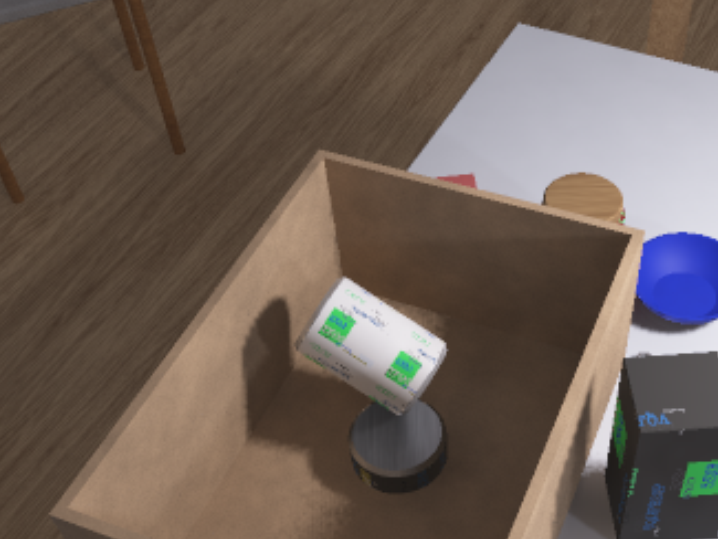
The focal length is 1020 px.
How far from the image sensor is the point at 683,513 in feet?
2.55

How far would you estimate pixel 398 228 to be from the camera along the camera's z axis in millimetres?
950

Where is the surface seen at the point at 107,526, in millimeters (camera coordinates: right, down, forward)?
(-165, 170, 685)

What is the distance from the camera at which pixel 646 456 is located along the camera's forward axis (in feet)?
2.36

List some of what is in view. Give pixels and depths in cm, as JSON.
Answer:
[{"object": "can", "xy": [372, 345], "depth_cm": 83.4}, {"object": "box", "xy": [683, 445], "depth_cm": 70.9}]

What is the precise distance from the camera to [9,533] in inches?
73.01

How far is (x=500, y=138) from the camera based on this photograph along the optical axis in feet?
3.92

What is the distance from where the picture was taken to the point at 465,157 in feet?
3.86

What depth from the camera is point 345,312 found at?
837 mm

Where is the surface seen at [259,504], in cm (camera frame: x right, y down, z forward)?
(-8.5, 20.2, 87.8)

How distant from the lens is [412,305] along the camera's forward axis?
3.350 feet
